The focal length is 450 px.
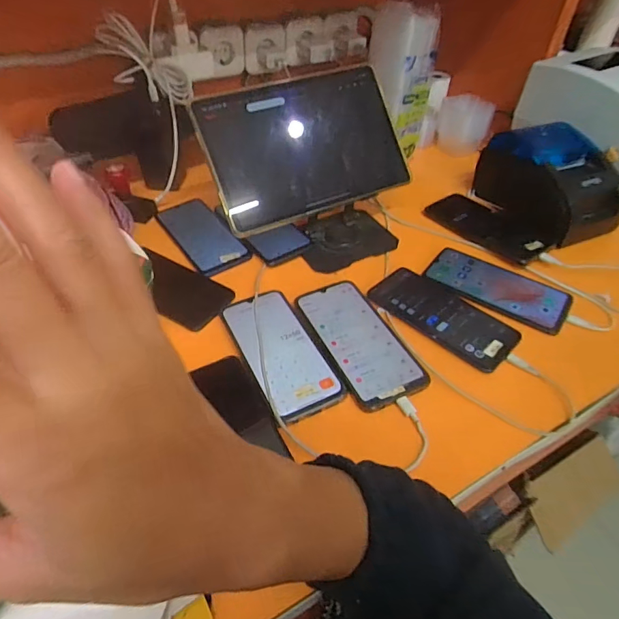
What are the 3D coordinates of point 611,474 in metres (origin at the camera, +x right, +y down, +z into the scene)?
(0.637, 0.349, 0.959)

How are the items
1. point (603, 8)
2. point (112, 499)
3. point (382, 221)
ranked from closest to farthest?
point (112, 499)
point (382, 221)
point (603, 8)

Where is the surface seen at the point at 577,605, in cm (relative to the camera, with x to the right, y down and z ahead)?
(69.8, 77.1, 118.2)

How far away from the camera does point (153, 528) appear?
0.408 feet

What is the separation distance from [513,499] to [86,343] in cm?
78.9

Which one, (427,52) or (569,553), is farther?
(569,553)

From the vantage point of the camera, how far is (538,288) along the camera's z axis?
0.529 metres

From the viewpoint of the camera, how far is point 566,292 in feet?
1.750

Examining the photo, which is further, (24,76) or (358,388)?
(24,76)

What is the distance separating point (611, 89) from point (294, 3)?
60.1 cm

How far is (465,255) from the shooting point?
0.583 m

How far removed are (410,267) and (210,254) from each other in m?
0.260

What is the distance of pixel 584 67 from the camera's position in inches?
30.41

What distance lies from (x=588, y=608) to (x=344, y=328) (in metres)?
1.209

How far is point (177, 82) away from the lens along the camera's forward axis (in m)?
0.721

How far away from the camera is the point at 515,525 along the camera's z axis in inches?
33.20

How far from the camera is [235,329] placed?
50.2 cm

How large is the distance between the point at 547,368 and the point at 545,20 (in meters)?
0.551

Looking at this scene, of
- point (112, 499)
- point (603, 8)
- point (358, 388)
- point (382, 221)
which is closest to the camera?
point (112, 499)

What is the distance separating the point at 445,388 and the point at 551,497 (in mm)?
839

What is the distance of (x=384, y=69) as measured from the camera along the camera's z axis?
69.9cm

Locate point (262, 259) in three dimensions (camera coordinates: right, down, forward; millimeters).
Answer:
(-63, -66, 600)

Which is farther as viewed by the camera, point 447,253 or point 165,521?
point 447,253
